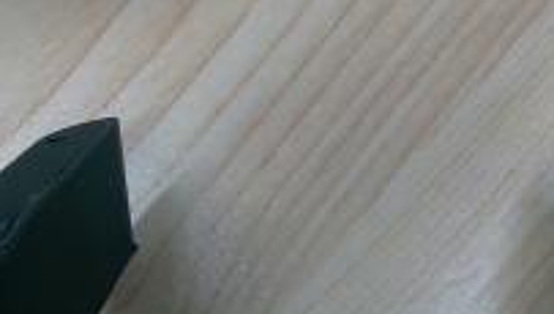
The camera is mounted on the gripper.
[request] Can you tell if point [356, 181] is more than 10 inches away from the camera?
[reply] no
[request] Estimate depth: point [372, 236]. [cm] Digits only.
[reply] 10.2
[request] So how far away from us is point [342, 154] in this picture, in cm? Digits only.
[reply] 10.9
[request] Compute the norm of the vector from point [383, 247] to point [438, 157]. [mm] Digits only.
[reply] 20
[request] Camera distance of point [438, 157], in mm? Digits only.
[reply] 108
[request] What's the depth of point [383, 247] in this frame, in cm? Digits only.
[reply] 10.1
